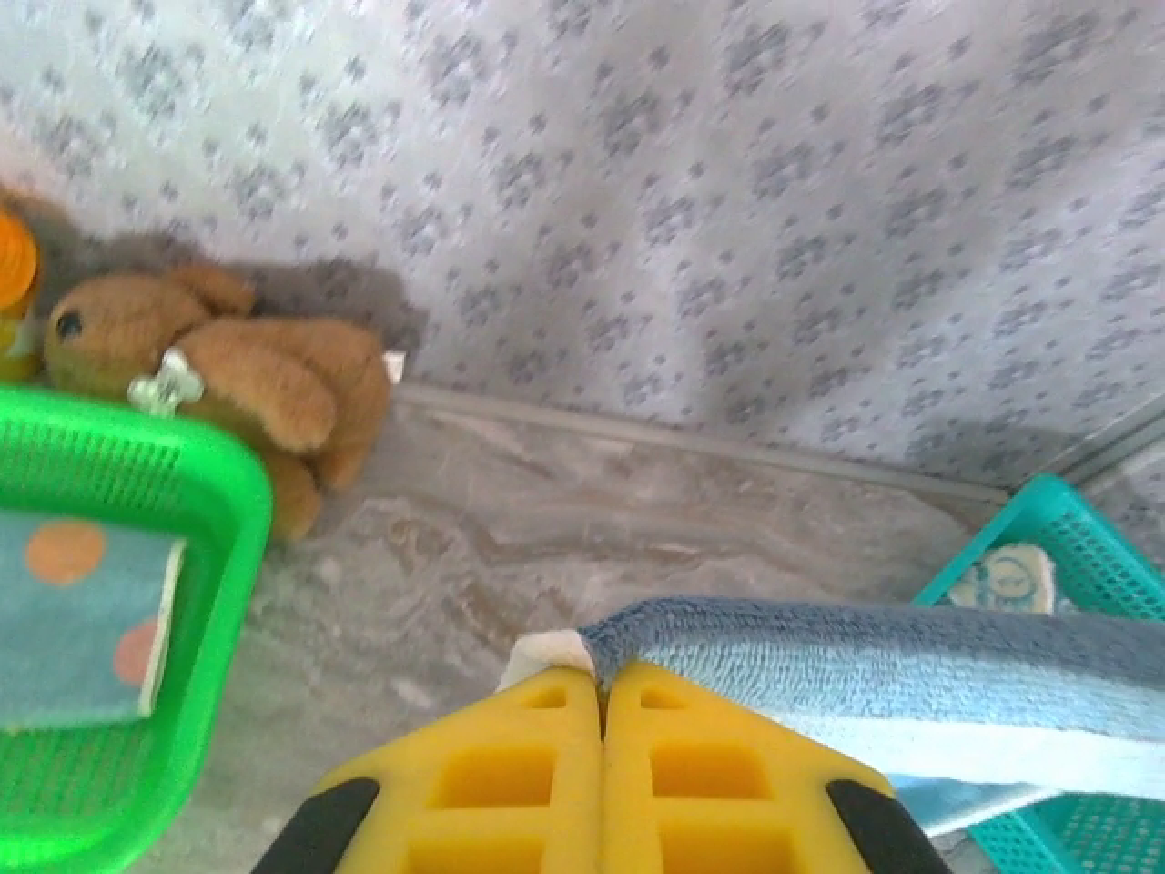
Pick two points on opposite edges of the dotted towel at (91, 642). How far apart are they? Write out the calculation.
True size ≈ 13.0 cm
Endpoints: (91, 523), (91, 723)
Apparent size = 723 - 523 = 200 px
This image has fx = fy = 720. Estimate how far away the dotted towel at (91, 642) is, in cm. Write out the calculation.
Depth = focal length × true size / apparent size = 720 × 13.0 / 200 = 46.8 cm
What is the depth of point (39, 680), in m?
0.419
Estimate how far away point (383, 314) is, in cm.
60.4
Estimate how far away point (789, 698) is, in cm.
10.6
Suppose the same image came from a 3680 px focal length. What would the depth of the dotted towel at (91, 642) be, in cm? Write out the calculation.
Depth = focal length × true size / apparent size = 3680 × 13.0 / 200 = 239.2 cm
